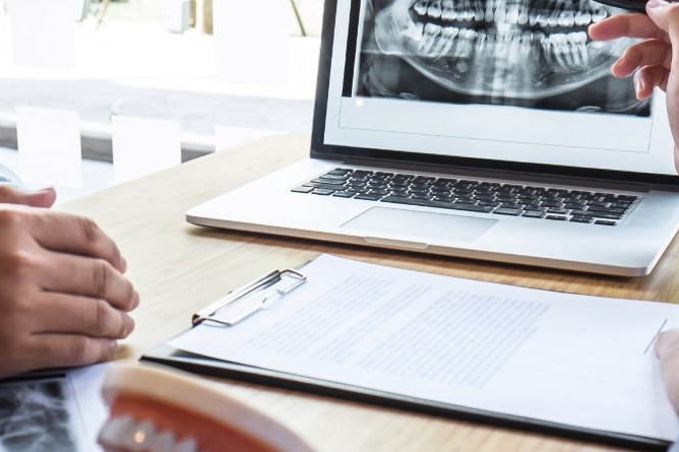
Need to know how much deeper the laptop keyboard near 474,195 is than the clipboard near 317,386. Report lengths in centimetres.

around 29.7 cm

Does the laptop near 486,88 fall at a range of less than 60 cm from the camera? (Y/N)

N

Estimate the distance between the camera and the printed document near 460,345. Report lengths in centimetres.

around 83.6 cm

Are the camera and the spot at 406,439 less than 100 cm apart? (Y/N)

Y

